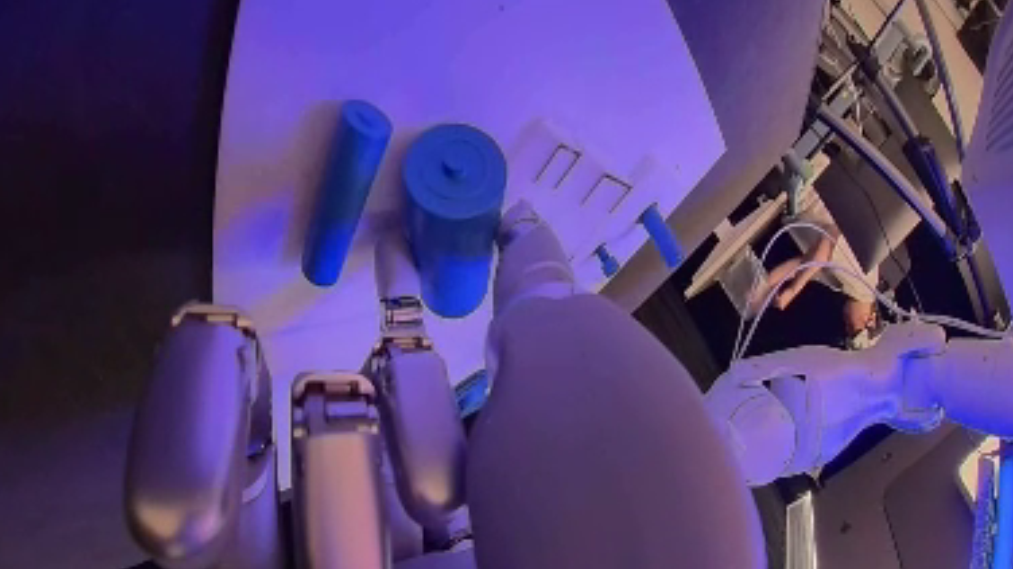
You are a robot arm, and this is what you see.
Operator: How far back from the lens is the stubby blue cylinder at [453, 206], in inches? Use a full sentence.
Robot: The stubby blue cylinder at [453, 206] lies at roughly 4.1 inches from the camera.
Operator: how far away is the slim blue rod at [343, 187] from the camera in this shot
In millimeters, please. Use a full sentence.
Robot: The estimated depth of the slim blue rod at [343, 187] from the camera is 92 millimeters.
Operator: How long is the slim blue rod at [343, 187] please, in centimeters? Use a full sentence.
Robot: A ruler laid along the slim blue rod at [343, 187] would read about 4.9 centimeters.
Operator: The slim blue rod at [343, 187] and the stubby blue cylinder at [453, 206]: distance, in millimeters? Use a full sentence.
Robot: Between the slim blue rod at [343, 187] and the stubby blue cylinder at [453, 206], the distance is 32 millimeters.
